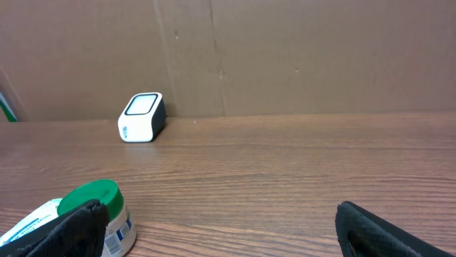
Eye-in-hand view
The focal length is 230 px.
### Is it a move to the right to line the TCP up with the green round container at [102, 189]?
no

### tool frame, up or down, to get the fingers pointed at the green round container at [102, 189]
down

